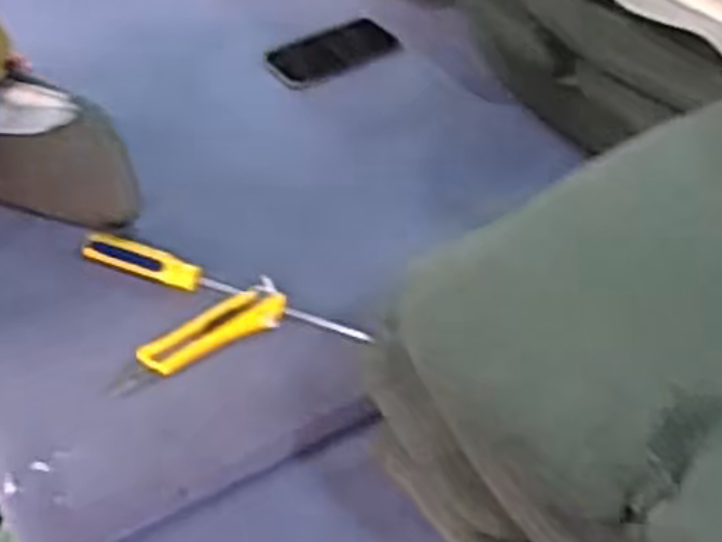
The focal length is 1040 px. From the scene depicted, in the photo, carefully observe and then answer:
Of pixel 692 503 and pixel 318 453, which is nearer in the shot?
pixel 692 503

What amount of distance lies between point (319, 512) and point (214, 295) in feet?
0.708

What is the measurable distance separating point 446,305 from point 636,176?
253 millimetres

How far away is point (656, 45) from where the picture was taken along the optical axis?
1.001 m

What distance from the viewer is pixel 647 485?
25.81 inches

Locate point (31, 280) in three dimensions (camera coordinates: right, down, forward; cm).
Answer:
(-31.1, 1.0, 95.5)

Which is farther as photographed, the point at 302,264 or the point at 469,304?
the point at 302,264

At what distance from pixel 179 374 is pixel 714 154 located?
48.8 cm

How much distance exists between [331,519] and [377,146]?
1.267 feet

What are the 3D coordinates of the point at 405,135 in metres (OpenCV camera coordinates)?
(0.045, -0.142, 1.085)

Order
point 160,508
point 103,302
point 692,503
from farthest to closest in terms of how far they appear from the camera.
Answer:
1. point 103,302
2. point 160,508
3. point 692,503

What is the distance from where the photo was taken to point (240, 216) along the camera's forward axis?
1.018 metres

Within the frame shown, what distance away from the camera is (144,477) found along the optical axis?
33.63 inches

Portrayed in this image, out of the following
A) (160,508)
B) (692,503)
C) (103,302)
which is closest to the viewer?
(692,503)

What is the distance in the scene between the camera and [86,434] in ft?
2.838

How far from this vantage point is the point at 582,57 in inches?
43.03

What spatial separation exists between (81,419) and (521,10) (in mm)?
644

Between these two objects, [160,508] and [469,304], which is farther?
[160,508]

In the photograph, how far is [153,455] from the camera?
0.867 m

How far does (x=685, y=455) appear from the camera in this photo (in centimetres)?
66.6

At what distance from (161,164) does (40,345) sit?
9.44 inches

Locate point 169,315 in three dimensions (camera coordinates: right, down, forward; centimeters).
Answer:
(-17.6, 4.1, 94.4)

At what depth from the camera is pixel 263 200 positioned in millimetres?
1034
